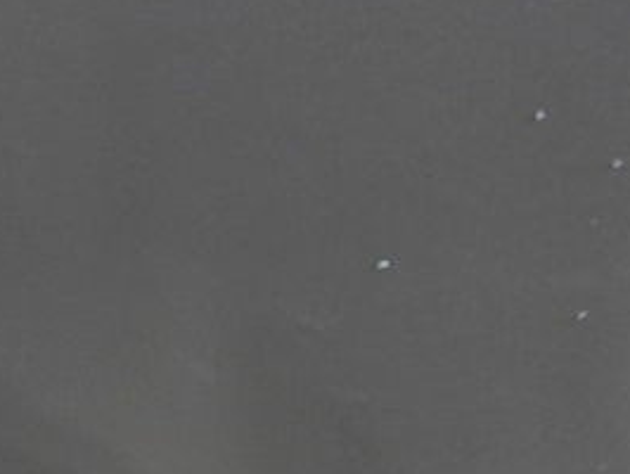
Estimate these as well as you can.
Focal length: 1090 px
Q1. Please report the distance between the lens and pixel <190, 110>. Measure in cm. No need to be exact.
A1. 28 centimeters

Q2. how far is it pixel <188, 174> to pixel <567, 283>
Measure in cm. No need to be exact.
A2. 10 centimeters

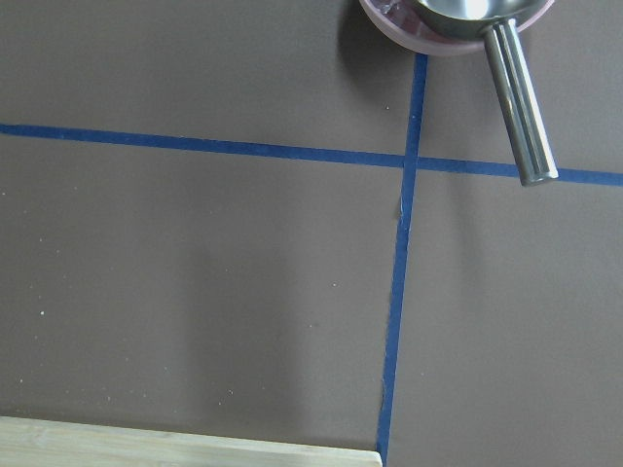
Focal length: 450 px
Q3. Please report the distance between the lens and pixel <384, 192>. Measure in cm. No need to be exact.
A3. 37 centimeters

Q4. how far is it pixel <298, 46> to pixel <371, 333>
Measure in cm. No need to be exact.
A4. 24 centimeters

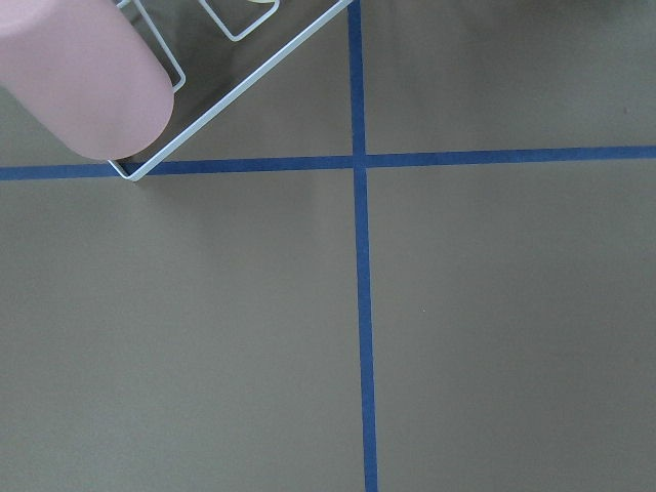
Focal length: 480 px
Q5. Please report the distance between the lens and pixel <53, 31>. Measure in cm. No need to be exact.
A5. 21 centimeters

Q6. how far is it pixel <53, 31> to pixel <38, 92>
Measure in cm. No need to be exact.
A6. 4 centimeters

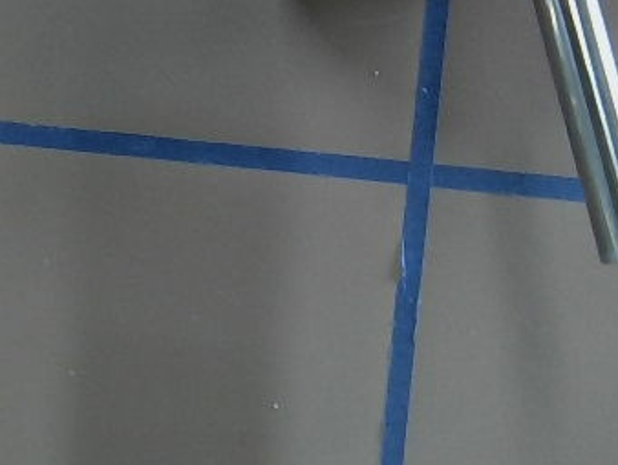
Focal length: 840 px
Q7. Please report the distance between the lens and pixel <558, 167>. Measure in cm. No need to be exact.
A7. 36 centimeters

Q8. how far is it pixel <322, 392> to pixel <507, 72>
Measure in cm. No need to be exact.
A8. 16 centimeters

